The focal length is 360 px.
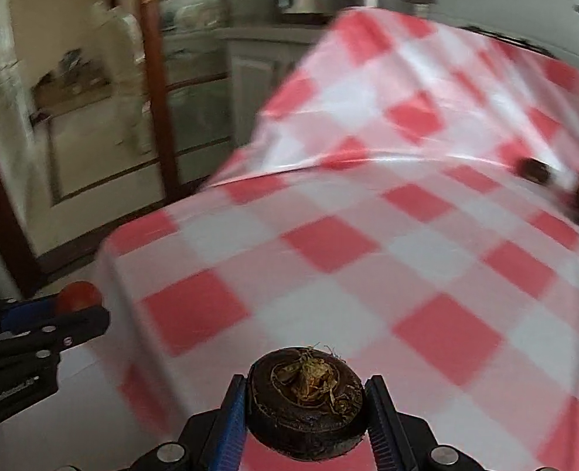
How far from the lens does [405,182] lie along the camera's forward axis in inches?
13.74

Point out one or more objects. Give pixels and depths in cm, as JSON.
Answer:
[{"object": "dried stem", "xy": [309, 378], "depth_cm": 9.6}]

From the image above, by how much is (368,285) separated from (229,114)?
1344mm

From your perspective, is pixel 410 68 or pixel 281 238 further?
pixel 410 68

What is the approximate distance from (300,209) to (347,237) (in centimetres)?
5.3

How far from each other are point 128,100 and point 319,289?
2540 mm

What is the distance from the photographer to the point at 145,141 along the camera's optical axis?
2286 mm

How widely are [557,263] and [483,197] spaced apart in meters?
0.11

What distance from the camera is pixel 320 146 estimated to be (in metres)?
0.35

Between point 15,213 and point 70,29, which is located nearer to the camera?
point 15,213

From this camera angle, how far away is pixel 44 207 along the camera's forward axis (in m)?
1.78

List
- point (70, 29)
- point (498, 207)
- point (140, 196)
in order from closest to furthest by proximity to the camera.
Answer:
point (498, 207) → point (140, 196) → point (70, 29)

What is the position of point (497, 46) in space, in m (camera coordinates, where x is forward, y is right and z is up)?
(0.452, 0.322, 0.321)

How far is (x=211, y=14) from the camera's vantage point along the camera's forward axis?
126.2 centimetres

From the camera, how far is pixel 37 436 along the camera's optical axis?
1.087 feet

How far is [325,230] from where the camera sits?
0.915 feet

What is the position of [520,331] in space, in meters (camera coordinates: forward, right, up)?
(0.193, 0.150, -0.057)

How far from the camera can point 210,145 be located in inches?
62.05
